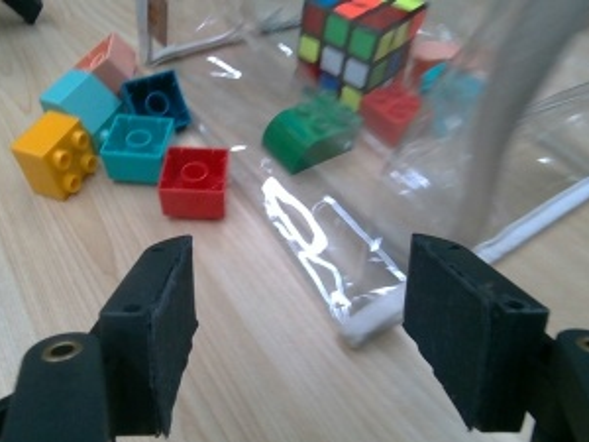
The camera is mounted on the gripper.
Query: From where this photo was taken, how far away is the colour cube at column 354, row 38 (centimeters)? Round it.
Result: 24 cm
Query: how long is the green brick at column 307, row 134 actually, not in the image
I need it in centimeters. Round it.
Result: 5 cm
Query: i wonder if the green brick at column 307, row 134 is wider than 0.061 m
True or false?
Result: False
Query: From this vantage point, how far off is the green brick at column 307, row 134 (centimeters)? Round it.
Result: 24 cm
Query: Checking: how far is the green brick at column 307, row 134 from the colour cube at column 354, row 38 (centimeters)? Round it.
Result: 6 cm
